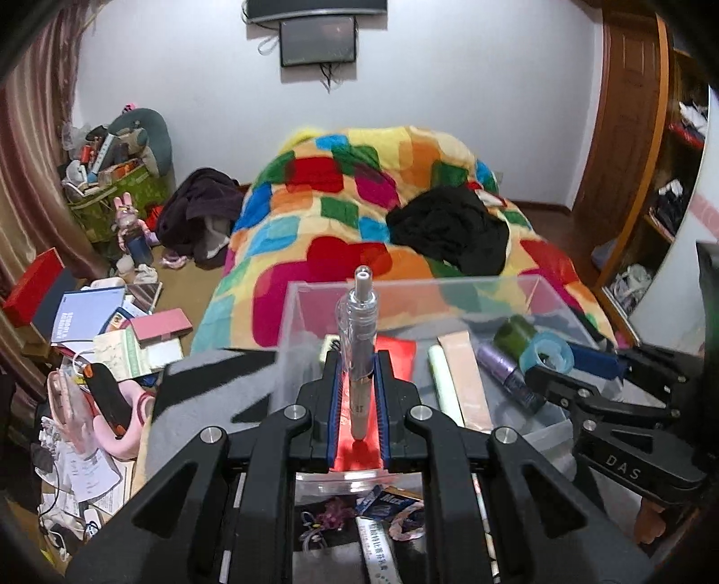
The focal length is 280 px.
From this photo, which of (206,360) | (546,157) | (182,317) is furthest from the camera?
(546,157)

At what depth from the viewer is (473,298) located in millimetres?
255

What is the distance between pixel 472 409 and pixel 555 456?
0.324 feet

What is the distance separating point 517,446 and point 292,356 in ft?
0.533

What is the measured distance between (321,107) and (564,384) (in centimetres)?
165.3

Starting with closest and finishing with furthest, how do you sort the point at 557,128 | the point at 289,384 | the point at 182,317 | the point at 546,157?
the point at 289,384
the point at 182,317
the point at 557,128
the point at 546,157

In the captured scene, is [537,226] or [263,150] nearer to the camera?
[263,150]

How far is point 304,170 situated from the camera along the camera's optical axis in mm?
693

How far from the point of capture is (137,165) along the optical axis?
1.066 metres

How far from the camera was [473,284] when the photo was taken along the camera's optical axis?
0.805 ft

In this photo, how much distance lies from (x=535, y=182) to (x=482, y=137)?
67.2cm

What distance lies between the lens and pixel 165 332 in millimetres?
526

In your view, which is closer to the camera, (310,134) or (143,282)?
(143,282)

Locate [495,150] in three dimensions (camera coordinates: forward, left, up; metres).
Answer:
(1.594, -0.952, 0.979)

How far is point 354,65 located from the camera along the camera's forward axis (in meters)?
1.151

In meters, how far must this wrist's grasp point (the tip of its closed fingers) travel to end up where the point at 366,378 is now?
0.013

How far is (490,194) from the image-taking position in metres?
0.777

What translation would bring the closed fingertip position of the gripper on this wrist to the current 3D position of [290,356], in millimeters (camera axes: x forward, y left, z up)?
(53, 48, -11)

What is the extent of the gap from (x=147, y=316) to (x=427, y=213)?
75.4cm

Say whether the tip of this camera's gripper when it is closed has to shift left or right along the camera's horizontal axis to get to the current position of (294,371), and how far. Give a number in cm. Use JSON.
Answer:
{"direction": "left", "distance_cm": 4.8}

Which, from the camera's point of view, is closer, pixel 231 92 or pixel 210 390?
pixel 210 390

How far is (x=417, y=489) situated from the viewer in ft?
0.498

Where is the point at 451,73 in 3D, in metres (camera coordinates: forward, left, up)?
(1.205, -0.545, 1.288)

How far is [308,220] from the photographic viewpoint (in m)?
0.602

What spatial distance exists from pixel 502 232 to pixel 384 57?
1.272 m

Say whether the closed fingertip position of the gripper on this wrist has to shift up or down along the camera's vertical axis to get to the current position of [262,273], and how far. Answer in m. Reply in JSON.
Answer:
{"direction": "up", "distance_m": 0.063}

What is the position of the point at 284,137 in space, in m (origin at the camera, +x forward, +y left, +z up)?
(1.408, 0.446, 0.897)
